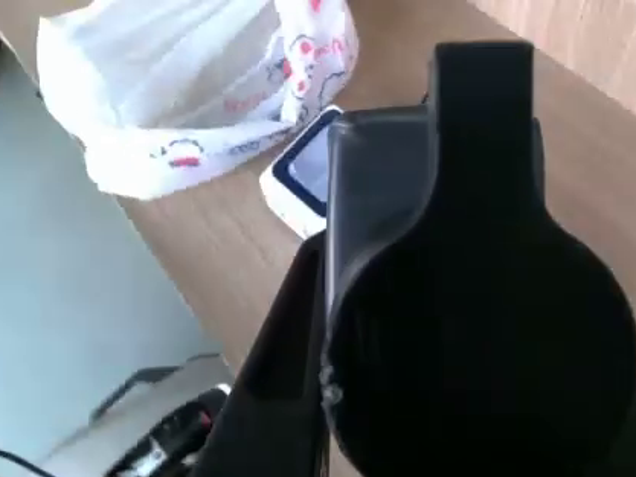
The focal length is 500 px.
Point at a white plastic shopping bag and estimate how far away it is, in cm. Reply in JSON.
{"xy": [183, 81], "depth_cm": 57.8}
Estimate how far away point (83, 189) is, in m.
1.477
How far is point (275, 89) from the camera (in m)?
0.578
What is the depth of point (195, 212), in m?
0.531
